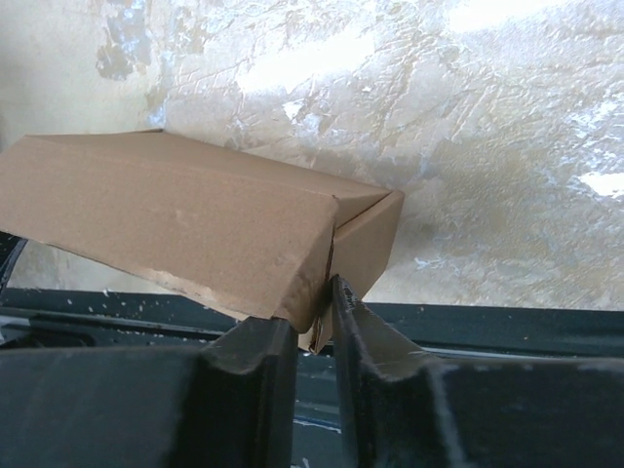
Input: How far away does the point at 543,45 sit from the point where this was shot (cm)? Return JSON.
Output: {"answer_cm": 15.9}
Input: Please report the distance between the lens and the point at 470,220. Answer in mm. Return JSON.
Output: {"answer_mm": 197}
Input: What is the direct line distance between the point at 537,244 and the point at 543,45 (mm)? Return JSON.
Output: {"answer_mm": 89}
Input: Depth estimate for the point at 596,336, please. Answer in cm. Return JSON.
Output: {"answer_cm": 19.9}
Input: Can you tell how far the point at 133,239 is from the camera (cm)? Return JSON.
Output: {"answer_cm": 14.6}
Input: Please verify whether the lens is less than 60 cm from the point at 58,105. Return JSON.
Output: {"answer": true}
